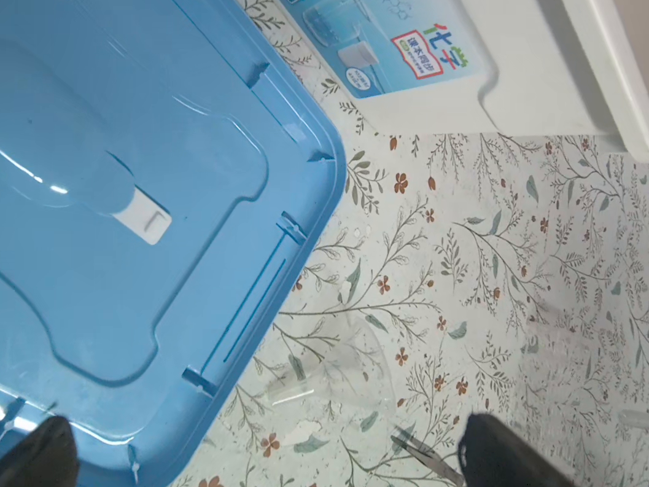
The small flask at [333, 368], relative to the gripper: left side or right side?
Right
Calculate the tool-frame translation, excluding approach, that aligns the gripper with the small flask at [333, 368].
0.046 m right, then 0.153 m down
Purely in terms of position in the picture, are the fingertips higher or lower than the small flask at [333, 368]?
Lower
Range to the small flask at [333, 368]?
Approximately 0.307 m
